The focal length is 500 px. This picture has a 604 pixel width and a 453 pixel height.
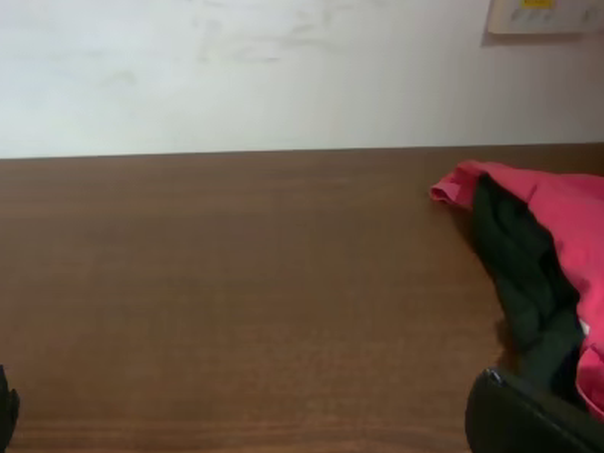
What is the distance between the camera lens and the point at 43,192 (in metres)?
0.50

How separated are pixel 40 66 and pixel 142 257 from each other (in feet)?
0.92

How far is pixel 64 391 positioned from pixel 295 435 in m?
0.14

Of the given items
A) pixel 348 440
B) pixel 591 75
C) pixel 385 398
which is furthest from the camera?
pixel 591 75

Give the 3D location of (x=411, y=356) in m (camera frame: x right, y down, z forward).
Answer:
(0.071, 0.086, 0.343)

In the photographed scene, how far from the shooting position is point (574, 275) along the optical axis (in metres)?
0.37

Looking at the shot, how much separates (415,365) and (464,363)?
1.28 inches

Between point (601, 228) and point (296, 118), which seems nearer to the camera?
point (601, 228)

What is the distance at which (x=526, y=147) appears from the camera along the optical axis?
0.68 metres

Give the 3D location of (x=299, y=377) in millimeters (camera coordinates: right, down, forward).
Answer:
(-2, 95, 319)

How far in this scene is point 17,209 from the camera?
0.47 m

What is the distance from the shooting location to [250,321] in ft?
1.18

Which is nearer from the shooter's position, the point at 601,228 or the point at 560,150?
the point at 601,228

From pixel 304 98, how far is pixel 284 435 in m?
0.42

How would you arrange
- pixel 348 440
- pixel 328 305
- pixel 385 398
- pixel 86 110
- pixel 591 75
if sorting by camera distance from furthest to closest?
pixel 591 75, pixel 86 110, pixel 328 305, pixel 385 398, pixel 348 440

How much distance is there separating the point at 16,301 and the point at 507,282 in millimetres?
381

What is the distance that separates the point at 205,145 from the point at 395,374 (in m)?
0.39

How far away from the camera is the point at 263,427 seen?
0.29m

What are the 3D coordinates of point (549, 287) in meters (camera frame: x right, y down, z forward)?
(0.179, 0.044, 0.387)

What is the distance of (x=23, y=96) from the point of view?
53.6 centimetres

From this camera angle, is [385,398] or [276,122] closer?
[385,398]

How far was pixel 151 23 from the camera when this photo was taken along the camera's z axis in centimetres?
52.1

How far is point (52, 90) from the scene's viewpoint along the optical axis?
53.8 centimetres
